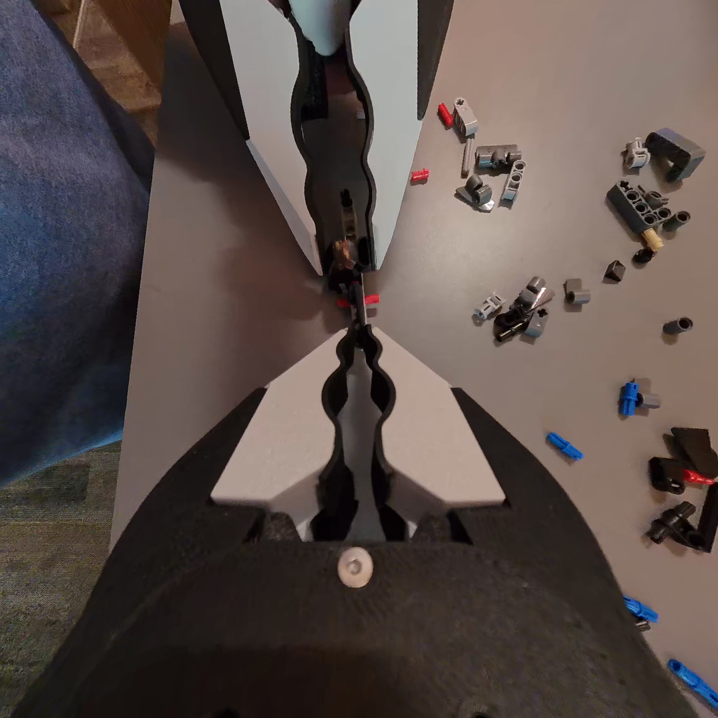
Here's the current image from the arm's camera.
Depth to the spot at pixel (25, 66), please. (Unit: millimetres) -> Around 146 mm.
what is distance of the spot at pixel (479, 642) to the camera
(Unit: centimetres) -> It's roughly 4.2 cm from the lens.
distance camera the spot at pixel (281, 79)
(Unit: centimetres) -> Looks like 11.4 cm.
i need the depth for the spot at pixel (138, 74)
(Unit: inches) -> Looks like 61.1 in.
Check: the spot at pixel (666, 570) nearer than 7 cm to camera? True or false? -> False.
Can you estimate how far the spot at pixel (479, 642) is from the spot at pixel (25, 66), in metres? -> The distance is about 0.275 m.
